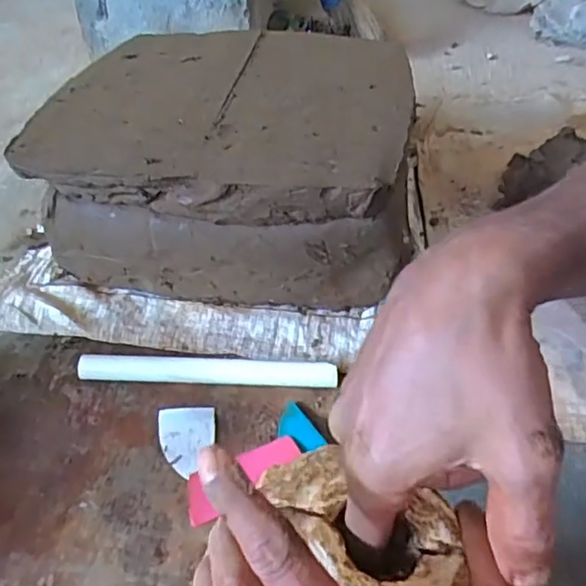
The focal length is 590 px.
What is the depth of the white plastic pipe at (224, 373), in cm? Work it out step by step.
Edge pixels: (77, 367), (338, 375)
Actual size ≈ 27.2 cm
Apparent size = √((338 - 77)² + (375 - 367)²) = 261 px
Depth = focal length × actual size / apparent size = 590 × 27.2 / 261 = 61.5 cm
